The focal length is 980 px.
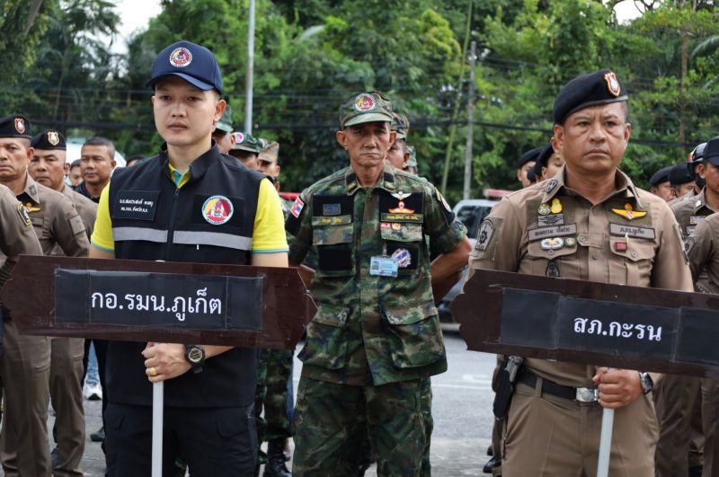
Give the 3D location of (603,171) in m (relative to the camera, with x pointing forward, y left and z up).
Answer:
(3.44, -0.86, 0.24)

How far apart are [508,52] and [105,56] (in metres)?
12.1

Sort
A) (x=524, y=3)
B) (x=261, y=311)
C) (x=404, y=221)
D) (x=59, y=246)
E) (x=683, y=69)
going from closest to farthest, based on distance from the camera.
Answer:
(x=261, y=311) < (x=404, y=221) < (x=59, y=246) < (x=683, y=69) < (x=524, y=3)

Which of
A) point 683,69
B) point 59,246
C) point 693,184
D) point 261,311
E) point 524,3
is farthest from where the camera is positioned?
point 524,3

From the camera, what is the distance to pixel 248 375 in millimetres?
3510

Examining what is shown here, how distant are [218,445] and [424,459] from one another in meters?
1.70

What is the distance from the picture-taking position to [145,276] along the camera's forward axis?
3189 millimetres

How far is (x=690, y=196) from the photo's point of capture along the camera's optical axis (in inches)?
271

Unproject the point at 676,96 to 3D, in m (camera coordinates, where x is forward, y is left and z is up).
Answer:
(22.09, -7.13, 3.20)

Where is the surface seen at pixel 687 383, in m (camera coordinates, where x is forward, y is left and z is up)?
(6.28, -2.10, -0.93)

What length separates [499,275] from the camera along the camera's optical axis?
3.13 meters

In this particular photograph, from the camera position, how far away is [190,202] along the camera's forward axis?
11.3 feet

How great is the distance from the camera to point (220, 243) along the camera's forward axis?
341cm

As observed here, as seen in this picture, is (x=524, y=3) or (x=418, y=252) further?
(x=524, y=3)

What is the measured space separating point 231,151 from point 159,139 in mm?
20883

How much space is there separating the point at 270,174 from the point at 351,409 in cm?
326

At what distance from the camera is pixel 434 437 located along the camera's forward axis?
767 cm

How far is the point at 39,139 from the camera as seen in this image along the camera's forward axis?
779 centimetres

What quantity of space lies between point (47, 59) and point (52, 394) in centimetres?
2480

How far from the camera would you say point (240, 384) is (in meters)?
3.45

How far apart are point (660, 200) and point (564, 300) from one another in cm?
72

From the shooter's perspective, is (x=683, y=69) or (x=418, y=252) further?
(x=683, y=69)

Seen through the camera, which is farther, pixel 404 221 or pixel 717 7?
pixel 717 7
